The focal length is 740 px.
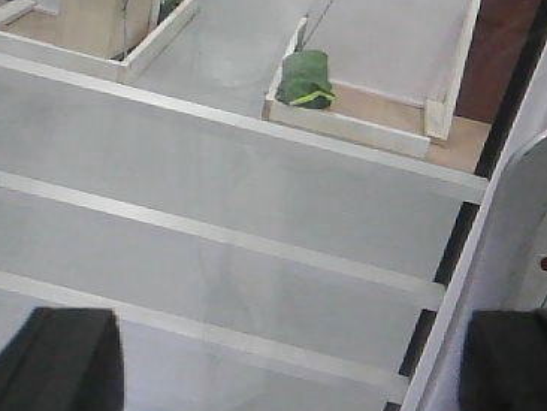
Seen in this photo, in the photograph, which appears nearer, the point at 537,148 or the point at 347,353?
the point at 537,148

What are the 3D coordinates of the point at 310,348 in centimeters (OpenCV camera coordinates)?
(2.1, 8.0, 41.9)

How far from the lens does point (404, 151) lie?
1.390ft

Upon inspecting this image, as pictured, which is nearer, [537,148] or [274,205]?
[537,148]

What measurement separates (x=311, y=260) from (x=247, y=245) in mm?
35

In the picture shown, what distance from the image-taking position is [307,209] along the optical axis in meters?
0.378

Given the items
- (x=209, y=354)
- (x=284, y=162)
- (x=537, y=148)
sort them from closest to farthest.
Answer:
(x=537, y=148) < (x=284, y=162) < (x=209, y=354)

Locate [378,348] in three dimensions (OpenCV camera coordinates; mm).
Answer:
(59, 80, 416)

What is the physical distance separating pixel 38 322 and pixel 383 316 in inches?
12.28

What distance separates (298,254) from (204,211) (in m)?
0.054

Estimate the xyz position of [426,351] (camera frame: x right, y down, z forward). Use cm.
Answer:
(8.0, 7.6, 38.9)

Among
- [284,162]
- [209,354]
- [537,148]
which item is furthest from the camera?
[209,354]

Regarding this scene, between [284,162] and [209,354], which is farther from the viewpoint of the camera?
[209,354]

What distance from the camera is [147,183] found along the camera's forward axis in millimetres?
381

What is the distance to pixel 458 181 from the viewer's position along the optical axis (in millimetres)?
365

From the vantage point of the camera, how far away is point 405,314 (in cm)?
40.4

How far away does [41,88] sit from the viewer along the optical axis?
39.1 centimetres

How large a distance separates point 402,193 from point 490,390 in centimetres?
27.0

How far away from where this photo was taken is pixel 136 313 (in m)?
0.422

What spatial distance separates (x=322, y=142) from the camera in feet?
1.308

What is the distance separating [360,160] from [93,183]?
0.138m

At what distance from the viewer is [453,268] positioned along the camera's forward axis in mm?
387

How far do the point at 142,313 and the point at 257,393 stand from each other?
0.083m
